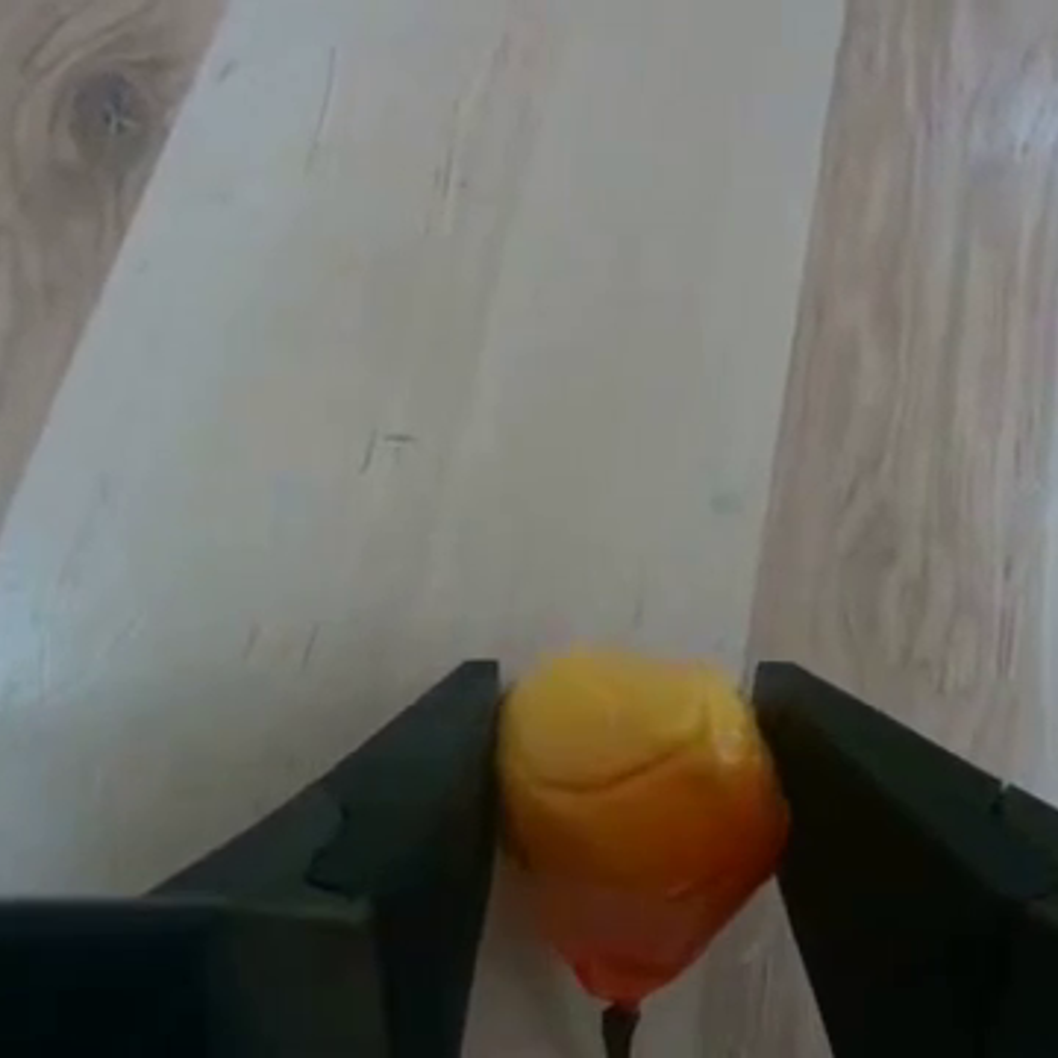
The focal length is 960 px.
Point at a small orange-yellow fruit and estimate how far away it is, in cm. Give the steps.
Position in the image: (633, 800)
Opposite edges: (574, 652), (704, 951)
Apparent size = sqrt((704 - 574)**2 + (951 - 652)**2) = 326 px
Actual size ~ 3.1 cm
Depth = focal length * actual size / apparent size = 960 * 3.1 / 326 = 9.1 cm
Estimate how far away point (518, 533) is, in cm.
11.9
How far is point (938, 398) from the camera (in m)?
0.144
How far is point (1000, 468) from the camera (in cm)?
14.4
